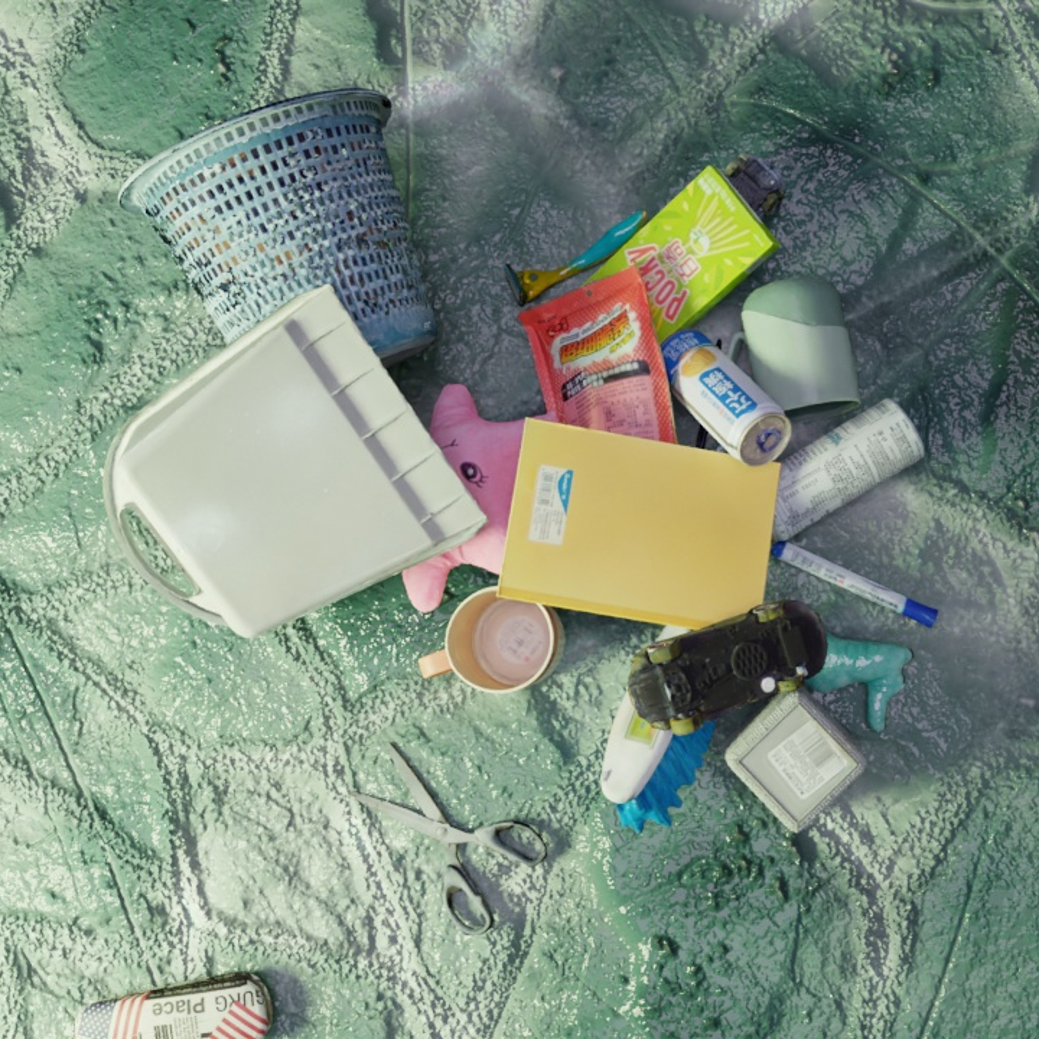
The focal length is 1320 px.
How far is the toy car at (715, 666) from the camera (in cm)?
99.9
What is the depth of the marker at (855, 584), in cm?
109.6
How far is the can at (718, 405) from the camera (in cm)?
106.2
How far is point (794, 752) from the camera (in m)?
0.99
